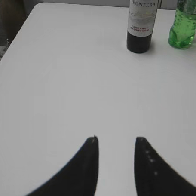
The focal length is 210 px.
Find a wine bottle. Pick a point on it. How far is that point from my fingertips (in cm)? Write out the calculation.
Where the fingertips would meet: pixel (116, 154), depth ≈ 12.0 cm
Wine bottle: pixel (140, 23), depth ≈ 46.7 cm
Ahead = object depth − fingertip depth = 46.7 − 12.0 = 34.7 cm
Right of the fingertips ≈ 5.9 cm
Down from the fingertips ≈ -19.5 cm
Total distance = √(ahead² + right² + down²) = √(34.7² + 5.9² + (-19.5)²) = 40.2 cm
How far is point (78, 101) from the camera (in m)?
0.43
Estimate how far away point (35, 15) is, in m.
0.66
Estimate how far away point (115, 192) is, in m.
0.32
